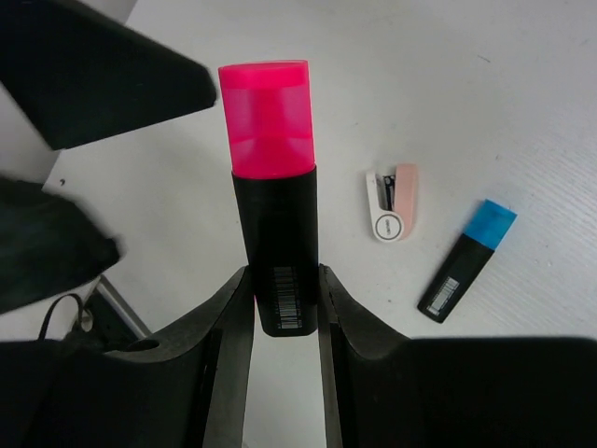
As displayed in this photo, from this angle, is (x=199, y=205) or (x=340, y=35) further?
(x=199, y=205)

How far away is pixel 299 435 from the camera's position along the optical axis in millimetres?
356

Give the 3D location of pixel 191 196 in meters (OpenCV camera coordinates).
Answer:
(-0.122, -0.034, 0.413)

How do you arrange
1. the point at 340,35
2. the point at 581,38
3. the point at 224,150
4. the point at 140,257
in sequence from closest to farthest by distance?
the point at 581,38 → the point at 340,35 → the point at 224,150 → the point at 140,257

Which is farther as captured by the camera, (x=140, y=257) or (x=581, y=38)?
(x=140, y=257)

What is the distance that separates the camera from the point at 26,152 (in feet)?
1.695

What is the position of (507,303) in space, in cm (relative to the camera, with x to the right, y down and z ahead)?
(16.4, 6.1, 28.8)

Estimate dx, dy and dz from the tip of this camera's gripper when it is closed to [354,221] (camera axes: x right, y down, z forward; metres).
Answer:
(0.055, -0.024, 0.189)

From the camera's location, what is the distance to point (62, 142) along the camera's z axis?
14.8 centimetres

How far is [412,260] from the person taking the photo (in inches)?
12.50

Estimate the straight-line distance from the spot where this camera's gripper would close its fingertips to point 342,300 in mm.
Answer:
49

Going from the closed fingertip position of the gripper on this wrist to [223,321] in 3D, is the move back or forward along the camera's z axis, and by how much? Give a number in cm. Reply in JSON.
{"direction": "back", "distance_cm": 5.9}

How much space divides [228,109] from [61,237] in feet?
0.211

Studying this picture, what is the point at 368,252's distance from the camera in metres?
0.333

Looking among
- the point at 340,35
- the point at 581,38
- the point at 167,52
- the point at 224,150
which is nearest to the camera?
the point at 167,52

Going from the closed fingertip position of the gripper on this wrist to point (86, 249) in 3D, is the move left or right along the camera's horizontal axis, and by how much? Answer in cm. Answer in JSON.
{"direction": "left", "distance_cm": 2.8}

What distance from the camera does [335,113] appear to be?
1.141 ft

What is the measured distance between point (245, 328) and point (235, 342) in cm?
1.6

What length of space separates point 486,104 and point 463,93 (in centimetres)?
2.1

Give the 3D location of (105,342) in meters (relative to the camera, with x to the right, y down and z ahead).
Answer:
(-0.242, 0.143, 0.454)

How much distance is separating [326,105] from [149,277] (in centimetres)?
28.3

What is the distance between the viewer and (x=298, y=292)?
0.140 m

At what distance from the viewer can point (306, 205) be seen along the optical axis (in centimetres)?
12.3

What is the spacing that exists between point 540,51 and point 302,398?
0.361 m

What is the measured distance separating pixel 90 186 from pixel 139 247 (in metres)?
0.120

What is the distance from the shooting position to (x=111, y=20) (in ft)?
0.416

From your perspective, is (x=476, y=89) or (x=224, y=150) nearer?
(x=476, y=89)
